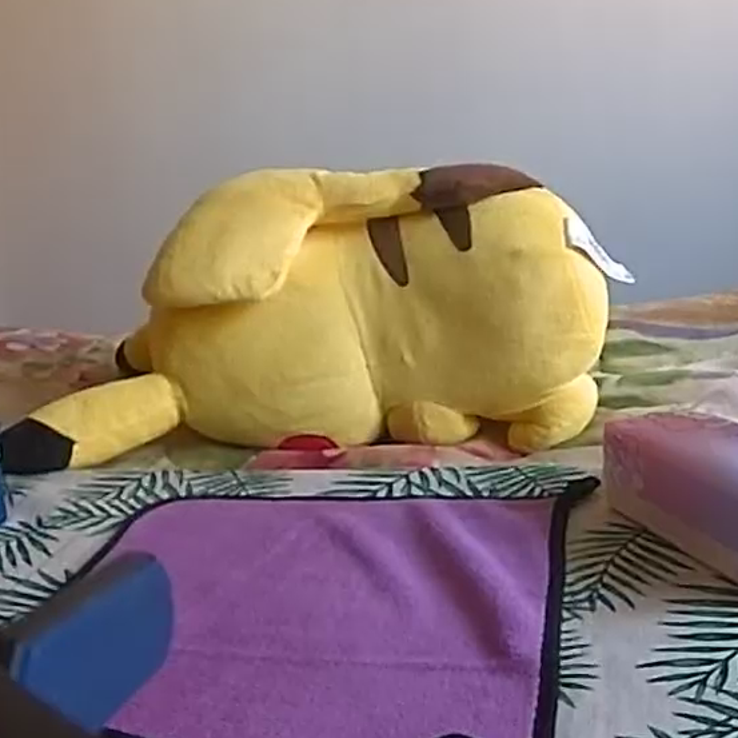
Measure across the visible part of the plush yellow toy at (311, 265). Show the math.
Actual size ≈ 20.6 cm
Edges: (307, 171), (319, 434)
Apparent size = √((319 − 307)² + (434 − 171)²) = 263 px
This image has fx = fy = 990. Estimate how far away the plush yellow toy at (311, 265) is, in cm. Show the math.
Distance = focal length × actual size ÷ apparent size = 990 × 20.6 ÷ 263 = 77.5 cm
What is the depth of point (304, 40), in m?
1.687
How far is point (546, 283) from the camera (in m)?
0.725
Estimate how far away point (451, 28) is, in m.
1.654
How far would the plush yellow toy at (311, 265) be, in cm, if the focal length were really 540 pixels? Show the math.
Distance = focal length × actual size ÷ apparent size = 540 × 20.6 ÷ 263 = 42.3 cm
